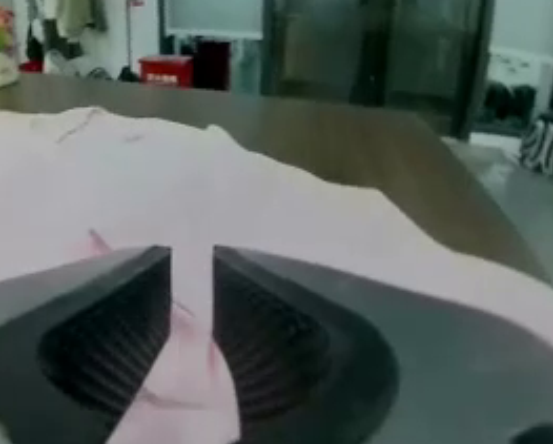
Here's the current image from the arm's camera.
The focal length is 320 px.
Depth reading at the point at (104, 47)?
1: 2.02 m
2: 14.13 m
3: 3.86 m
4: 7.39 m
Answer: 1
How far is the point at (301, 118) from where the picture was taken?
1: 0.23 m
2: 0.49 m
Answer: 2
how far away is the point at (26, 68) from the camera in this shot
1: 1.77 m
2: 3.10 m
Answer: 1
Give me the range from the camera to the point at (310, 19).
1: 7.13 m
2: 3.83 m
3: 2.06 m
4: 1.11 m
Answer: 3
From this vantage point, how far off is the point at (112, 91)?
1: 1.06 m
2: 0.51 m
Answer: 2
Estimate the real-world distance between the point at (301, 118) and the point at (26, 68).
1: 2.55 m
2: 1.77 m
3: 3.68 m
Answer: 1
How far is the point at (427, 137) from where the picture was taken?
1: 0.22 m
2: 0.47 m
Answer: 2
I'd like the distance from the camera to the point at (369, 78).
1: 2.30 m
2: 13.11 m
3: 7.34 m
4: 4.11 m
Answer: 1
